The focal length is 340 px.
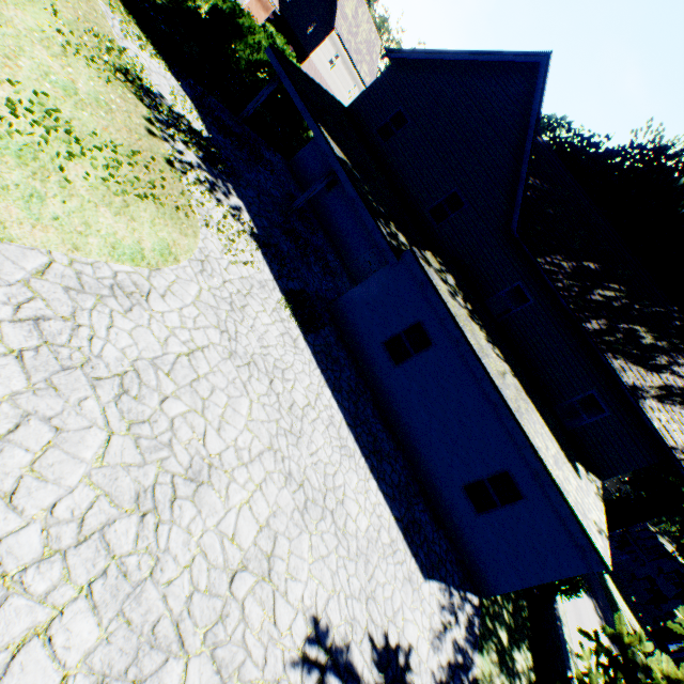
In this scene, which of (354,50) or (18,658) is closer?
(18,658)

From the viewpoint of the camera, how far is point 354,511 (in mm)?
7117

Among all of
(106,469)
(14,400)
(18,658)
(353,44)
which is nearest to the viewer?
(18,658)

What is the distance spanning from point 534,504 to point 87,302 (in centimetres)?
1127

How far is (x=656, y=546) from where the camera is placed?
5134cm

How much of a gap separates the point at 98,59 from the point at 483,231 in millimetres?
13711

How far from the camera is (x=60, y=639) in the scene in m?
2.87

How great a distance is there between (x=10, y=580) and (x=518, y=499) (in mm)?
10668

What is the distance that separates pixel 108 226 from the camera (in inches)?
224

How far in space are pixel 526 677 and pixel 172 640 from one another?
11293mm

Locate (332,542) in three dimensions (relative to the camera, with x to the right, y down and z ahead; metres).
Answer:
(-0.16, 3.59, 6.13)

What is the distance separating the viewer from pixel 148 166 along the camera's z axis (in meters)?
7.40

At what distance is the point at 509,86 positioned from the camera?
1429 centimetres

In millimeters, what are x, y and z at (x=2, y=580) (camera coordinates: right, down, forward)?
(-2758, 1941, 2779)

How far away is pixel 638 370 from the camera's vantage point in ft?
42.9

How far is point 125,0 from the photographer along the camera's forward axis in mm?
11547

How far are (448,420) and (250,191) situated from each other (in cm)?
1001

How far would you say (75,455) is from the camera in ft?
11.9

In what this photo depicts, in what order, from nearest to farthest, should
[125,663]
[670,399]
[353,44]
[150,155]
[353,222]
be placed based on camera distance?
[125,663] < [150,155] < [670,399] < [353,222] < [353,44]

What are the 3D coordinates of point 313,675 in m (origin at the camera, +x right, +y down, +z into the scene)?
(-0.37, 4.42, 4.52)

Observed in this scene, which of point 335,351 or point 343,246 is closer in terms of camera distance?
point 335,351

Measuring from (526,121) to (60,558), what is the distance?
60.8 feet

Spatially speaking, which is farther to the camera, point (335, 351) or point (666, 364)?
point (666, 364)
